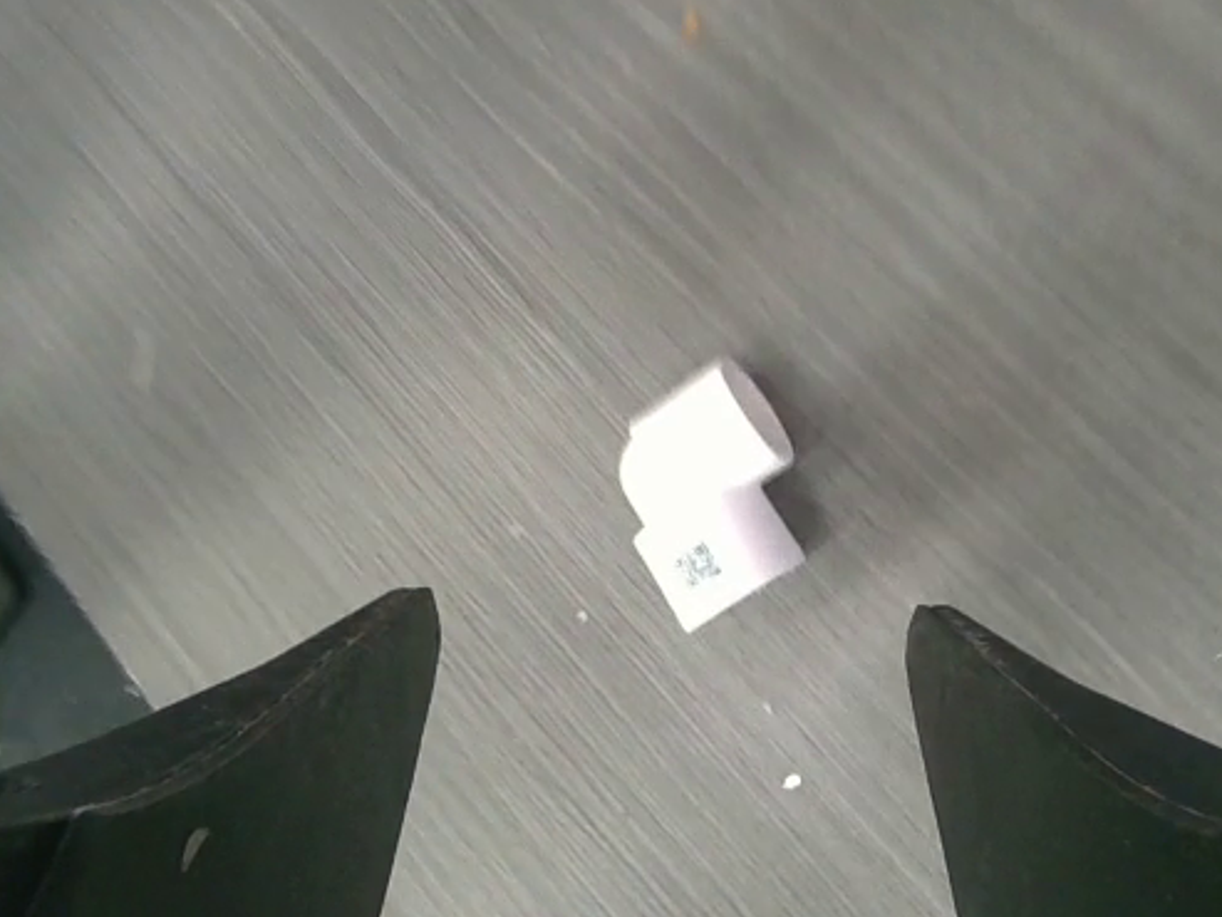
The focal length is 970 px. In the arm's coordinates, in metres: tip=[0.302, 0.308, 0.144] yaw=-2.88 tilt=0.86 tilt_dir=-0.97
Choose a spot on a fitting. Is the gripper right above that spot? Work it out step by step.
Fitting: at (712, 494)
Going straight down, the gripper lands at: (839, 539)
Gap right in the image ≈ -0.026 m
Gap up in the image ≈ 0.013 m
Image right, in the arm's axes = (cos(yaw), sin(yaw)) = (cos(-2.88), sin(-2.88)) = (-0.966, -0.259)
Image up, in the arm's axes = (-sin(yaw), cos(yaw)) = (0.259, -0.966)
Move = gap right · image right + gap up · image up = -0.026 · (-0.966, -0.259) + 0.013 · (0.259, -0.966) = (0.028, -0.006) m
Target = tip + move = (0.302, 0.308) + (0.028, -0.006) = (0.330, 0.302) m
Distance to move = √(0.028² + (-0.006)²) = 0.029 m
Lined up (within 0.02 m)? 0.029 ≥ 0.02, so no
